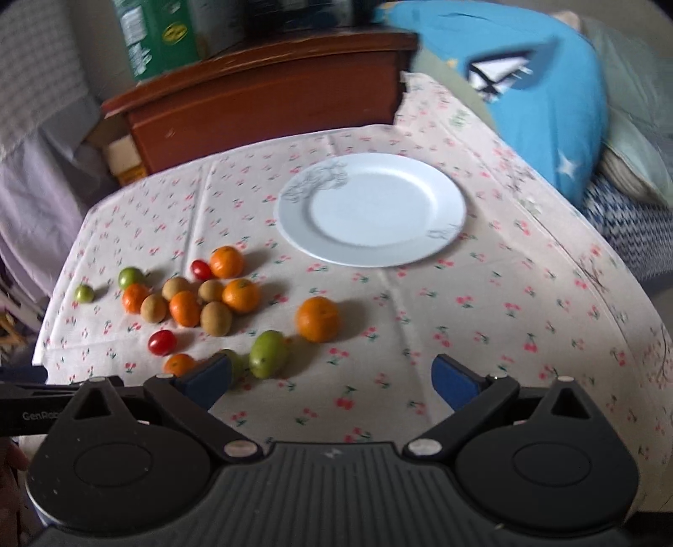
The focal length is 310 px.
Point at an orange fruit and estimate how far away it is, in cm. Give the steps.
Location: (316, 319)
Edge pixels: (318, 296), (318, 342)
Size in the image = 342 − 296 = 46 px
Real size ≈ 3.4 cm
Depth = focal length × real size ÷ size in the image = 310 × 3.4 ÷ 46 = 22.9 cm
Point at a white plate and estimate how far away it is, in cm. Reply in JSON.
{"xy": [358, 209], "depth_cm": 33.8}
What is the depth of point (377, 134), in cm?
45.3
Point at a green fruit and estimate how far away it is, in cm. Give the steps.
Location: (269, 352)
Edge pixels: (252, 348), (286, 362)
Size in the image = √((286 − 252)² + (362 − 348)²) = 37 px
Real size ≈ 2.7 cm
Depth = focal length × real size ÷ size in the image = 310 × 2.7 ÷ 37 = 22.6 cm
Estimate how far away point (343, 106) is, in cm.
44.3
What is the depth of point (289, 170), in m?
0.413
